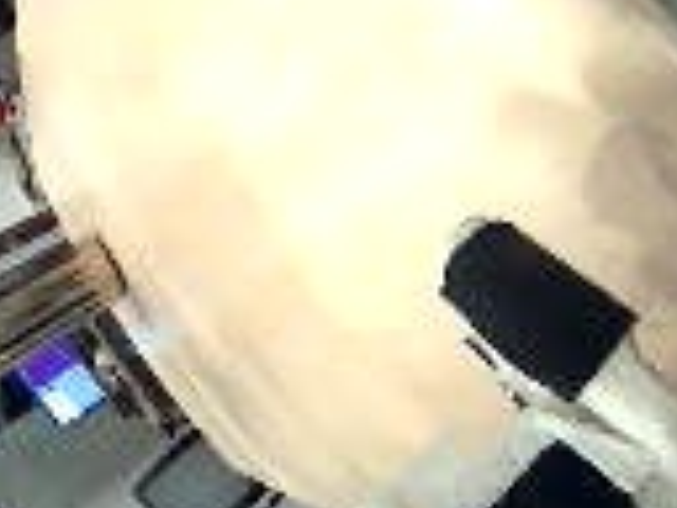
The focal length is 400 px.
depth of the spot at pixel (198,463)
Tell me briefly.
The spot at pixel (198,463) sits 180.6 centimeters from the camera.
Give me the range from the camera to the spot at pixel (240,261). Tell me briefly.
The distance between the lens and the spot at pixel (240,261) is 23.8 centimeters.
Guess how far the spot at pixel (81,7) is from the lens. Tell me briefly.
The camera is separated from the spot at pixel (81,7) by 22.7 centimeters.
How far away from the viewer does the spot at pixel (198,473) sit? Tell me briefly.
The distance from the camera to the spot at pixel (198,473) is 177.9 centimeters.
What is the depth value of the spot at pixel (595,50)? Tell me briefly.
The spot at pixel (595,50) sits 7.2 centimeters from the camera.
